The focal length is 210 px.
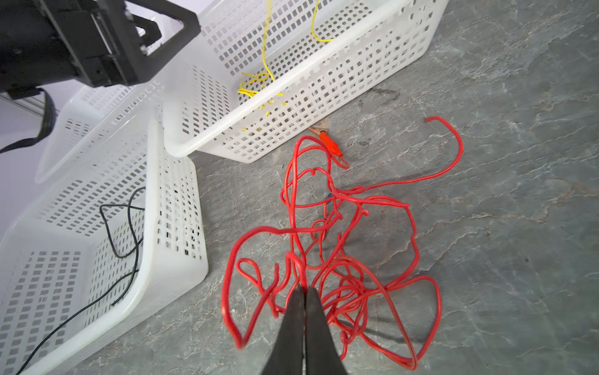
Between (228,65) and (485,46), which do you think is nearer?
(485,46)

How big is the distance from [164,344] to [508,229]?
0.380m

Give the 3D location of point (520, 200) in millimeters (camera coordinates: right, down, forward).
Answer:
(177, 15, 171)

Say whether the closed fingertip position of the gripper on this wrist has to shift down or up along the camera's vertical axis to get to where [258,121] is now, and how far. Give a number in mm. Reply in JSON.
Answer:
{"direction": "up", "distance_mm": 111}

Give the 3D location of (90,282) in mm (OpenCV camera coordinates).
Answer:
(-372, 167, 366)

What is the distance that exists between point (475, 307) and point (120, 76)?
32.2 centimetres

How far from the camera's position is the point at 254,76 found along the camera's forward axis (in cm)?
38.6

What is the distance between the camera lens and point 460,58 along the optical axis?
0.781 ft

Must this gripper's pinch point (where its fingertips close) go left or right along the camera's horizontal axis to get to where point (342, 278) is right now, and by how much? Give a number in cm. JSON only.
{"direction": "right", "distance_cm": 3.8}

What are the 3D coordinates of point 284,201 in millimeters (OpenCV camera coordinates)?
(-23, 25, 262)

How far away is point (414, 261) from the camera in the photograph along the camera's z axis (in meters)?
0.184

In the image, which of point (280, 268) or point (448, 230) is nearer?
point (448, 230)

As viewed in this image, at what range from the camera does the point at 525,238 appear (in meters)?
0.161

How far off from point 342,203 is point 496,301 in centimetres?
14.0

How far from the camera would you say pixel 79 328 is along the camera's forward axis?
33.0 cm

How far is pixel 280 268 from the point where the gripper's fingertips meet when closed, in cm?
14.7

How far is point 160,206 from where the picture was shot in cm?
21.1

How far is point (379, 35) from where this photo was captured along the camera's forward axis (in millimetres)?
195

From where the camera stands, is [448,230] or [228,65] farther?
[228,65]

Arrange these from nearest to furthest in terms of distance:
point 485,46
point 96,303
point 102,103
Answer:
point 485,46 → point 96,303 → point 102,103

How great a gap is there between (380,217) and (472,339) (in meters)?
0.104

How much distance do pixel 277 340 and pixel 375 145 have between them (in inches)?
8.51

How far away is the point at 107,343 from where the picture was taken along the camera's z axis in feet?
0.939

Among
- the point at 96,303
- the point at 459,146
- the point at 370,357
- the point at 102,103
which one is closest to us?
the point at 370,357

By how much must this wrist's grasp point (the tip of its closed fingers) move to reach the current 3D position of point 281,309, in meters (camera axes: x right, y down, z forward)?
(-0.020, 0.068, 0.111)

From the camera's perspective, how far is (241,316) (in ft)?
0.760

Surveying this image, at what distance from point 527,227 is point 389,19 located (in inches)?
7.63
